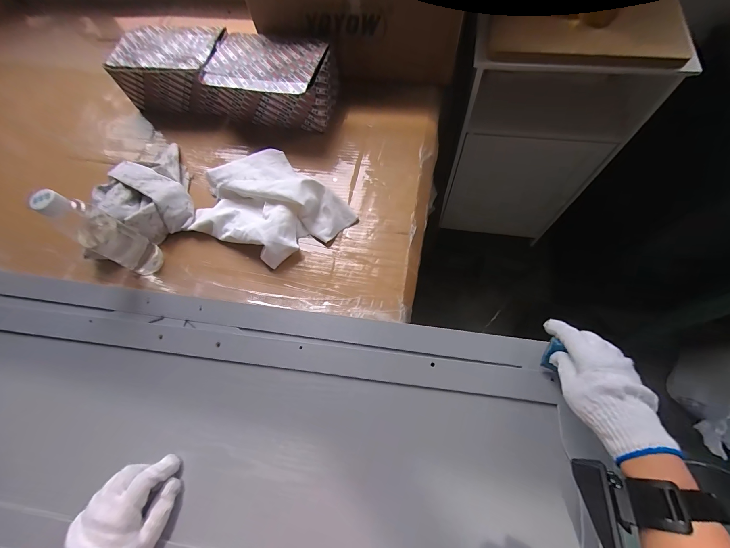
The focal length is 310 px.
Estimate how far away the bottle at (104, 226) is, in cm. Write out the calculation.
Endpoints: (32, 193), (160, 269)
True size: about 22.7 cm
Size in pixels = sqrt((160 - 32)^2 + (269 - 193)^2) = 149 px
Depth = focal length * true size / size in pixels = 310 * 22.7 / 149 = 47.2 cm
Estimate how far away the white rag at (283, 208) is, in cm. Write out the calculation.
Endpoints: (206, 172), (338, 233)
True size: about 26.6 cm
Size in pixels = sqrt((338 - 206)^2 + (233 - 172)^2) = 145 px
Depth = focal length * true size / size in pixels = 310 * 26.6 / 145 = 56.9 cm
